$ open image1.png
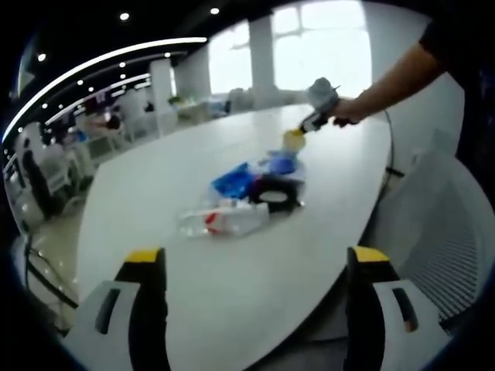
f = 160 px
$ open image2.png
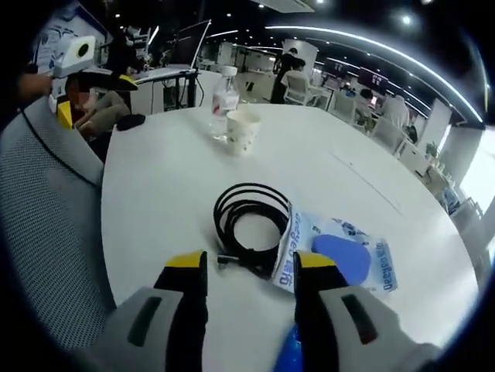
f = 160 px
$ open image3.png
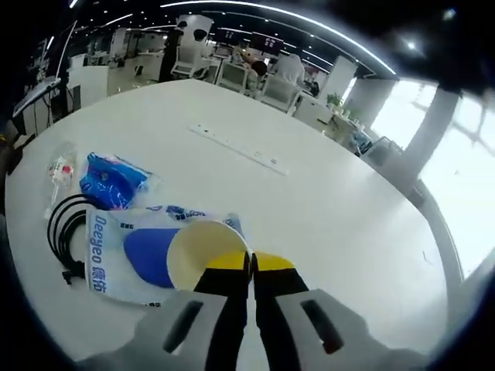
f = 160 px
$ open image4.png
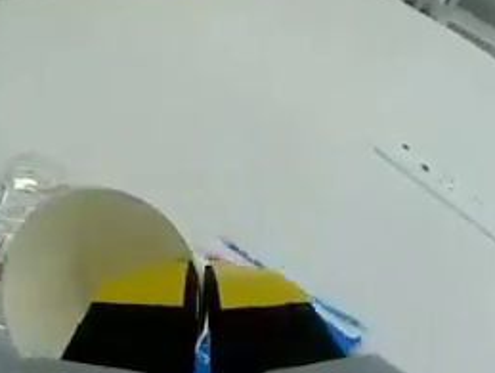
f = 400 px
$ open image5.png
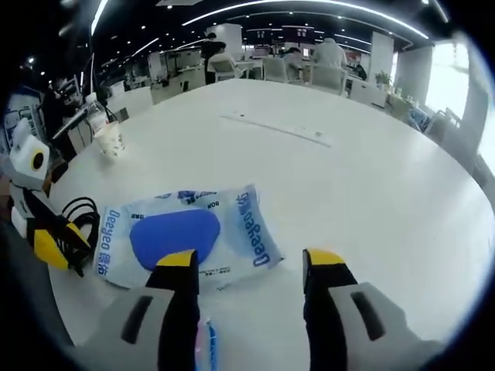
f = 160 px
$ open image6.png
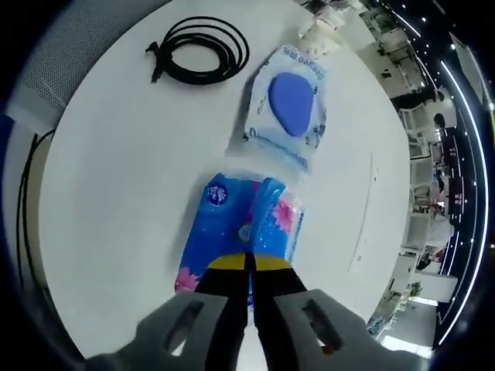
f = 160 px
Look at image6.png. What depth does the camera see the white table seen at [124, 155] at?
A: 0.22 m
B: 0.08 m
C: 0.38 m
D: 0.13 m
D: 0.13 m
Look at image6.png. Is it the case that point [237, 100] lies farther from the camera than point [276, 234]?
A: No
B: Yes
B: Yes
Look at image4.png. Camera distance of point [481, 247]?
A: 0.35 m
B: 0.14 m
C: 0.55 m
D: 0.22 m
A: 0.35 m
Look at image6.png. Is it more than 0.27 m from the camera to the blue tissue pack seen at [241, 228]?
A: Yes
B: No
B: No
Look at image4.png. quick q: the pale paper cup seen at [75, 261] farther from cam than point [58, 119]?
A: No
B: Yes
A: No
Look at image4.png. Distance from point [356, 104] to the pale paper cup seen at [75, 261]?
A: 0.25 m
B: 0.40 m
B: 0.40 m
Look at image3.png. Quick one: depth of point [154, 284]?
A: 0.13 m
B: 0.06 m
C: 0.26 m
A: 0.13 m
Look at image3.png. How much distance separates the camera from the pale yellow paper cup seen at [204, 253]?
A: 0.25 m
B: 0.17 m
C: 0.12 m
C: 0.12 m
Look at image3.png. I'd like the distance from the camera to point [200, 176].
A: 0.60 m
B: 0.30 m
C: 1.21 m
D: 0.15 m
B: 0.30 m
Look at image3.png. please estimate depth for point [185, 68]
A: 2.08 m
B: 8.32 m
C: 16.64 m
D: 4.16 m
A: 2.08 m
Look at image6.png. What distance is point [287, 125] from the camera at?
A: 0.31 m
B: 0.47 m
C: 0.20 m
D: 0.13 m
C: 0.20 m
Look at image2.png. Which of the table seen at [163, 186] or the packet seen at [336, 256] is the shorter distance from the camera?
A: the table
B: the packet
B: the packet
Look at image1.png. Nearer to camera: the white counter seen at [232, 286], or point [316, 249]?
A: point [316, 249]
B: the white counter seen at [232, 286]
B: the white counter seen at [232, 286]
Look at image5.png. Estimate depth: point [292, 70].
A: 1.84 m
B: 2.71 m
A: 1.84 m
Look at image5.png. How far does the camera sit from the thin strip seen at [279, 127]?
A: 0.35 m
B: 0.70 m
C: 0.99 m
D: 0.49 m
A: 0.35 m
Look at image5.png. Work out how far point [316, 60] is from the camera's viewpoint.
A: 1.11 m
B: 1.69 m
B: 1.69 m
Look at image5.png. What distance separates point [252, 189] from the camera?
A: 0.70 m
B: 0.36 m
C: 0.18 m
C: 0.18 m
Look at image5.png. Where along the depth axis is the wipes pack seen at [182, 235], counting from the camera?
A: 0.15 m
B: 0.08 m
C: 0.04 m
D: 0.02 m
A: 0.15 m
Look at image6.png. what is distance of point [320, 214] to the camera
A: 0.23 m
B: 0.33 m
A: 0.23 m
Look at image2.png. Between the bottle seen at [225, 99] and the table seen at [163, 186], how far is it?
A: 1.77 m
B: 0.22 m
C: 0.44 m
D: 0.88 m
B: 0.22 m
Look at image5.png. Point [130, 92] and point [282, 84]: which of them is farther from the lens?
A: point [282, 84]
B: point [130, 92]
B: point [130, 92]
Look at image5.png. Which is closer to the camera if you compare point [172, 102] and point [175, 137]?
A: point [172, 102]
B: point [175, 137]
B: point [175, 137]
